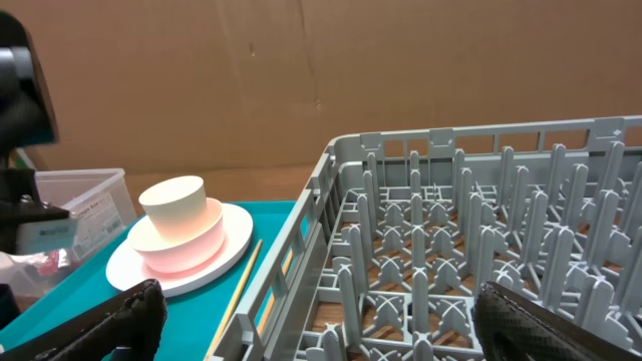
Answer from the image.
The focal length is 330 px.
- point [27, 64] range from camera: 158 mm
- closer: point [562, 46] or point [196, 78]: Point [562, 46]
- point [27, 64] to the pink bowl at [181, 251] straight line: 255 mm
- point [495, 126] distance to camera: 404 mm
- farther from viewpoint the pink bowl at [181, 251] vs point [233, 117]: Point [233, 117]
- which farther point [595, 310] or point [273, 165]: Point [273, 165]
